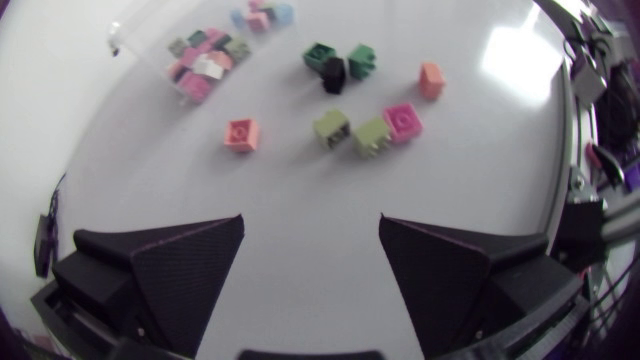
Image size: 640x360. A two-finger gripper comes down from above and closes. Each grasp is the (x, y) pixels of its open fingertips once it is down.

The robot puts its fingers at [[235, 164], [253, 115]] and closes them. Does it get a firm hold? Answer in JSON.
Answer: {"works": true}

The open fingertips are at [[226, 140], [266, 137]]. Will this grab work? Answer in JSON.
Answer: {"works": true}

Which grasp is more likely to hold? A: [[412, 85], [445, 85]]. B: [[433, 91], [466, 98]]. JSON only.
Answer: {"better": "A", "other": "finger_hits_object"}

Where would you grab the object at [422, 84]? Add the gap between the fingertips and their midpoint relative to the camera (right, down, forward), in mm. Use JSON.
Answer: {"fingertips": [[409, 84], [446, 83]], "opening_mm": 50, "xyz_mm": [141, -95, 234]}

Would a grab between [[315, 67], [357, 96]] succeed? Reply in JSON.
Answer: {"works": true}

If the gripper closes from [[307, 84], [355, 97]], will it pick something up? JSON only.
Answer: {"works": true}

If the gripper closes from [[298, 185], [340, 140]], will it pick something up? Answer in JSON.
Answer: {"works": false, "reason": "finger_hits_object"}

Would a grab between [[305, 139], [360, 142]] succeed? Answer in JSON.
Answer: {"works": false, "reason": "blocked"}

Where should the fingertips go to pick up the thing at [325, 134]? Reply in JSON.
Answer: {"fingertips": [[316, 159], [352, 114]]}

